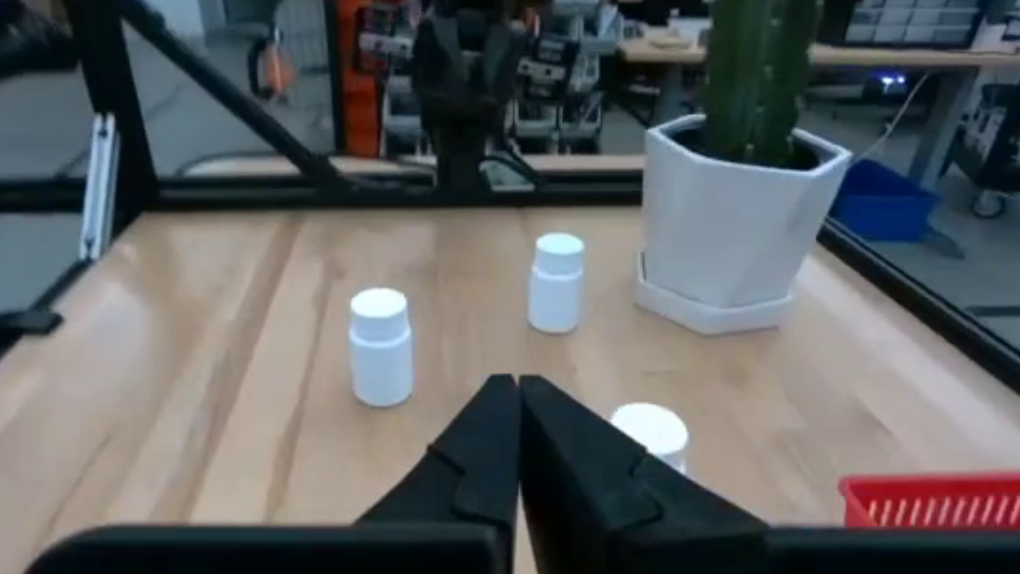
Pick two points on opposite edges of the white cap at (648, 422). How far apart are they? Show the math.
Actual size ≈ 3.5 cm
Edge pixels: (625, 404), (685, 451)
Size in the image = √((685 − 625)² + (451 − 404)²) = 76 px
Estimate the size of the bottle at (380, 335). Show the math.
Actual size ≈ 7.8 cm
Edge pixels: (378, 288), (384, 406)
Size in the image = √((384 − 378)² + (406 − 288)²) = 118 px
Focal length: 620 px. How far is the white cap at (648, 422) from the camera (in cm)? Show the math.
Depth = focal length × actual size / size in the image = 620 × 3.5 / 76 = 28.6 cm
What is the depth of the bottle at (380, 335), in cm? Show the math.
Depth = focal length × actual size / size in the image = 620 × 7.8 / 118 = 41.0 cm
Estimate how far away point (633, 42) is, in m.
2.22
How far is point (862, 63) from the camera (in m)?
2.20
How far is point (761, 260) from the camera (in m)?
0.45
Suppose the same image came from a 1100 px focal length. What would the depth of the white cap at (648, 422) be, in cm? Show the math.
Depth = focal length × actual size / size in the image = 1100 × 3.5 / 76 = 50.7 cm
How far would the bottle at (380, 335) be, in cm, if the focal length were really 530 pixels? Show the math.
Depth = focal length × actual size / size in the image = 530 × 7.8 / 118 = 35.0 cm
